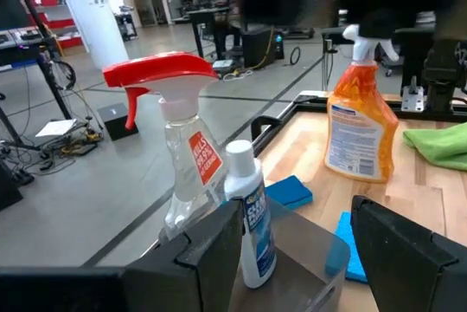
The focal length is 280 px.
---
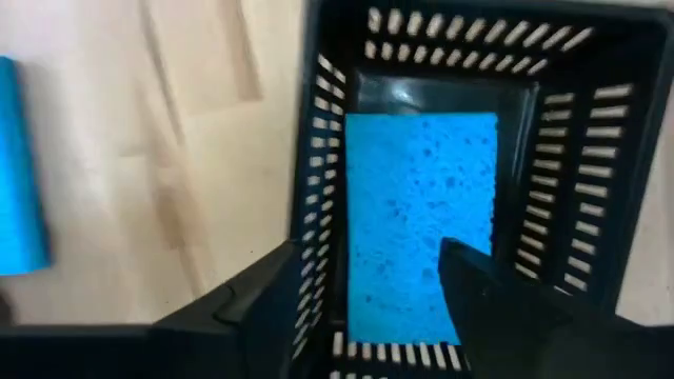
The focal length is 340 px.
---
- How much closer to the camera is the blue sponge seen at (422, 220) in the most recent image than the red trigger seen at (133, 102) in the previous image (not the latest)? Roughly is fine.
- 10 centimetres.
